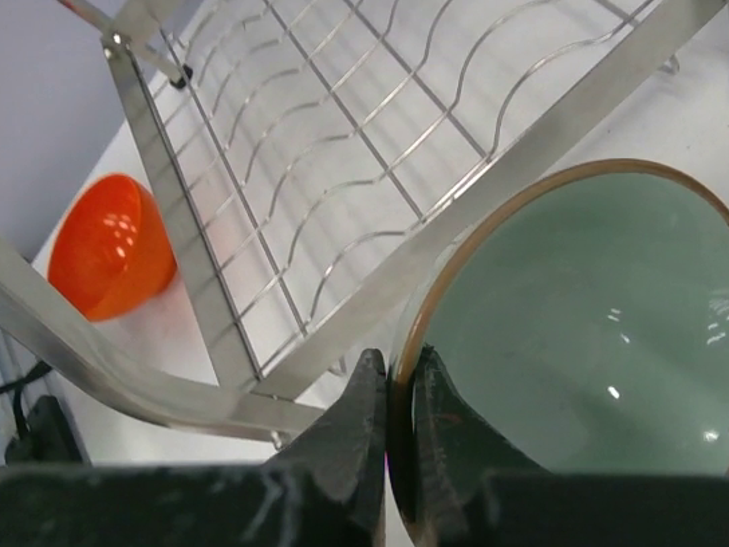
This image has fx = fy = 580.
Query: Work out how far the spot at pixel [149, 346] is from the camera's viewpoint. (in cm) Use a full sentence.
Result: Relative to the camera, the spot at pixel [149, 346] sits at a depth of 44.3 centimetres.
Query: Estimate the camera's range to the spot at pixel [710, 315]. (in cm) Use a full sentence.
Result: The distance between the lens and the spot at pixel [710, 315] is 16.6 centimetres.
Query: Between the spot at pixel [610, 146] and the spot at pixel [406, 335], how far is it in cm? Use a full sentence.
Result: A string stretched from the spot at pixel [406, 335] to the spot at pixel [610, 146] would measure 20.4 centimetres.
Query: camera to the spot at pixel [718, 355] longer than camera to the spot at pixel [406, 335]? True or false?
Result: True.
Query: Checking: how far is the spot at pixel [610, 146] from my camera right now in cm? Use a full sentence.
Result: The spot at pixel [610, 146] has a depth from the camera of 27.6 centimetres.
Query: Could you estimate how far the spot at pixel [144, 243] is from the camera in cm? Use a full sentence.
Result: The z-distance from the camera to the spot at pixel [144, 243] is 41.4 centimetres.
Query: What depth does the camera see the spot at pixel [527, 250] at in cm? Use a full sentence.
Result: Relative to the camera, the spot at pixel [527, 250] sits at a depth of 15.5 centimetres.
